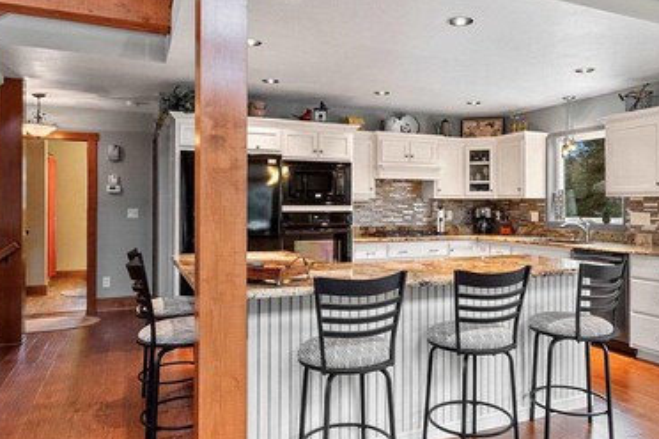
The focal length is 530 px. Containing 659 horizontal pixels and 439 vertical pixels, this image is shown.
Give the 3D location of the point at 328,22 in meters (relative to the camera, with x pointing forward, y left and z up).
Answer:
(3.25, -0.01, 1.23)

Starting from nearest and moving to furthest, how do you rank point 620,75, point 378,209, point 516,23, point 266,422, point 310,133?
point 266,422 < point 516,23 < point 620,75 < point 310,133 < point 378,209

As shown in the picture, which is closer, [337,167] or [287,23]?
[287,23]

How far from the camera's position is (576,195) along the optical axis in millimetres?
5659

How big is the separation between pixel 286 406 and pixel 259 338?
355 millimetres

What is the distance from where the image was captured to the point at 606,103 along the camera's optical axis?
512 cm

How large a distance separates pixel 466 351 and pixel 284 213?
3133mm

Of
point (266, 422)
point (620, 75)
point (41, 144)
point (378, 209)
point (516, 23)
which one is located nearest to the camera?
point (266, 422)

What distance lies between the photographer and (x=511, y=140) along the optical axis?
601 cm

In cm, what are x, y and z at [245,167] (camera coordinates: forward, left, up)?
(215, 33, 21)

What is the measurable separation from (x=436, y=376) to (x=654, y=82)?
3.60m

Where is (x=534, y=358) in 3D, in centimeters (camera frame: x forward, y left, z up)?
(291, -117, -79)

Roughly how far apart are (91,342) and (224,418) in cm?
336

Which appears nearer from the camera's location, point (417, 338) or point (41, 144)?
point (417, 338)

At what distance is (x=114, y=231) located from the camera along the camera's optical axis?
254 inches

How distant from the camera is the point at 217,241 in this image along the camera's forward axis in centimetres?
212

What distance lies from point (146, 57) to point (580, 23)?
9.88ft

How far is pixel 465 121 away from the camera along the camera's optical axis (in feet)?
21.9

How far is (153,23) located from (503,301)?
9.50ft

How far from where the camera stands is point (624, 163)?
4.49m

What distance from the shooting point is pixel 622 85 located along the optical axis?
15.4 ft

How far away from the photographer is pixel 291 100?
5.80 meters

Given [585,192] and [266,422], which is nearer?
[266,422]
